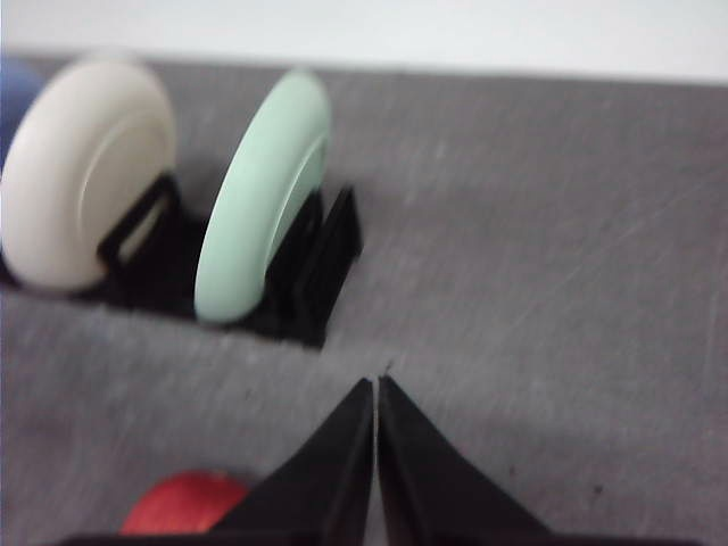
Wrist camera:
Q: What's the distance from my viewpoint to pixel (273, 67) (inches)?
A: About 29.7 inches.
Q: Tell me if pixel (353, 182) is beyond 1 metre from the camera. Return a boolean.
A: false
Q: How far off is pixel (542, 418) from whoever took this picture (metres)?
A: Roughly 0.363 metres from the viewpoint.
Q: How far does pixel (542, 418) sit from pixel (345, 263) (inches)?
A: About 8.1 inches.
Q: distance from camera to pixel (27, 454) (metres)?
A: 0.374 metres from the camera.
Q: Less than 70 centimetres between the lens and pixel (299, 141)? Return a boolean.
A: true
